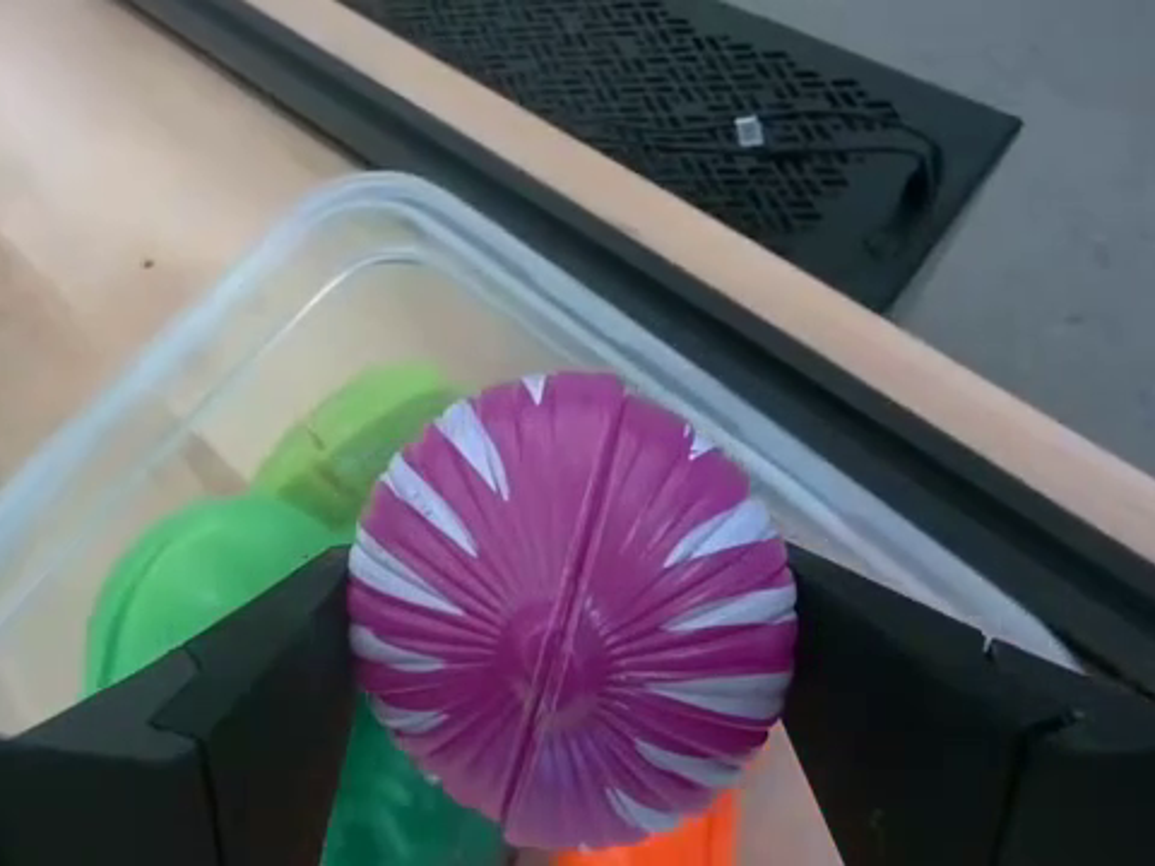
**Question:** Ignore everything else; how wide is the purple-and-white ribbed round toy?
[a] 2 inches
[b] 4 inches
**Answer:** [a] 2 inches

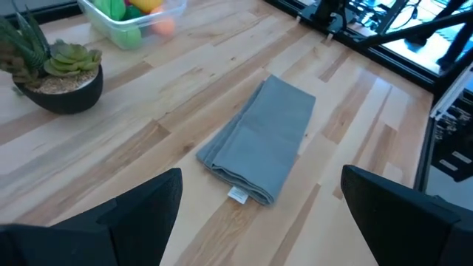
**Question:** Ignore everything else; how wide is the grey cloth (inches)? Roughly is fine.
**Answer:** 5 inches.

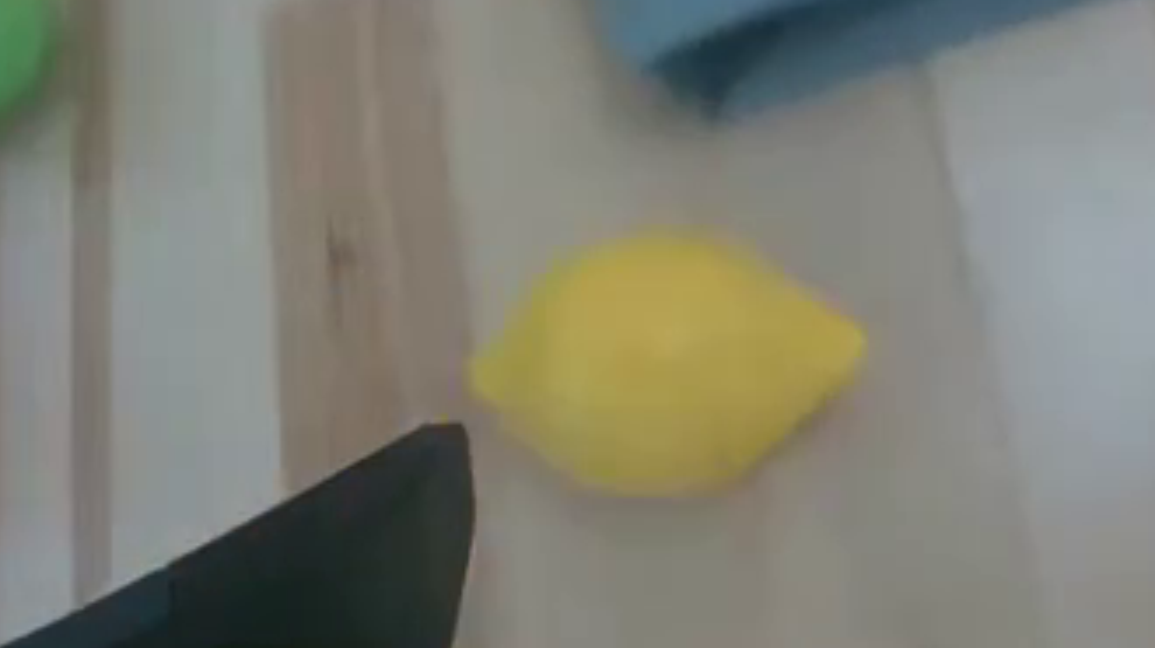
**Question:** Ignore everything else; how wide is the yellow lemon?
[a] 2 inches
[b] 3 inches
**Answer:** [a] 2 inches

